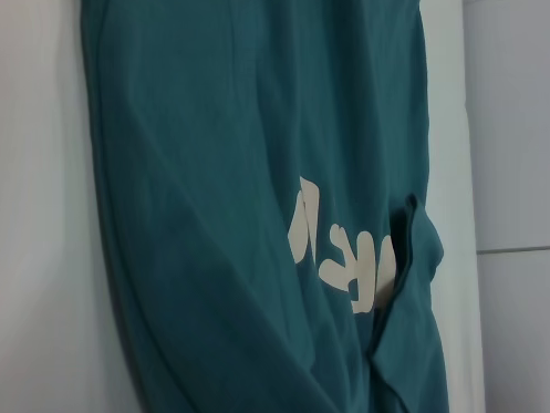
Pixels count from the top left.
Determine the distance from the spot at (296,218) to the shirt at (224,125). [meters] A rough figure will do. 0.07 meters
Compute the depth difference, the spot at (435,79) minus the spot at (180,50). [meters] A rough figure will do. 0.52 meters
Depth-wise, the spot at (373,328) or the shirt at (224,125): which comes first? the shirt at (224,125)
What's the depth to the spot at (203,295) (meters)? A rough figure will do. 0.21 meters
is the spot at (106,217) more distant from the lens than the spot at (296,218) nope
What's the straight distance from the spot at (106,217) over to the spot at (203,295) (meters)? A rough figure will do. 0.04 meters
